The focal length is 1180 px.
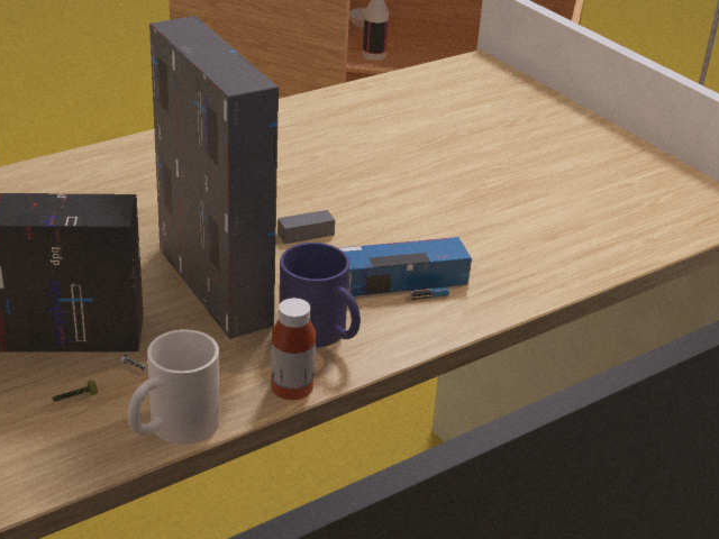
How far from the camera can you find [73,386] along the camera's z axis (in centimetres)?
116.9

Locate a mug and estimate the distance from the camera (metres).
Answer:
(322, 291), 1.205 metres

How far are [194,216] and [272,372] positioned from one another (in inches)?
7.80

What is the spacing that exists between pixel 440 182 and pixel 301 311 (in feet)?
1.581

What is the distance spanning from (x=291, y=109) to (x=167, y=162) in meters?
0.458

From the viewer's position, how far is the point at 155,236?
1.408 metres

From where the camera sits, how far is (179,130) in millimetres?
1227

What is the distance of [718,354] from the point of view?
2.743ft

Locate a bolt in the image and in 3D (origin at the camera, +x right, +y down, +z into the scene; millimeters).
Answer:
(76,392), at (-277, 120, 1150)

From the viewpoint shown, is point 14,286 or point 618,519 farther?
point 14,286

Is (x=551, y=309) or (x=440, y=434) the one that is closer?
(x=551, y=309)

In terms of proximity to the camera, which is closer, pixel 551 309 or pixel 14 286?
pixel 14 286

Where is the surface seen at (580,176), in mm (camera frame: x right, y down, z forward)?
(297, -125, 1589)

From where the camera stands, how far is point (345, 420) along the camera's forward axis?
241.2 centimetres

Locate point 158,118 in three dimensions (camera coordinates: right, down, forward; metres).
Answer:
(-0.217, -0.164, 1.273)

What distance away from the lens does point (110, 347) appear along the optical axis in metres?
1.215

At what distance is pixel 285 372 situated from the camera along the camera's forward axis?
115.3 centimetres

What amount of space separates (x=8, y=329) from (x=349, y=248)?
38.6cm

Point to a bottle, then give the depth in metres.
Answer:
[293,350], 1.137 metres

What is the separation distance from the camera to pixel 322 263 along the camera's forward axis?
1.267 meters

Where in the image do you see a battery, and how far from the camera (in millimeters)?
(429,293), 1326 millimeters
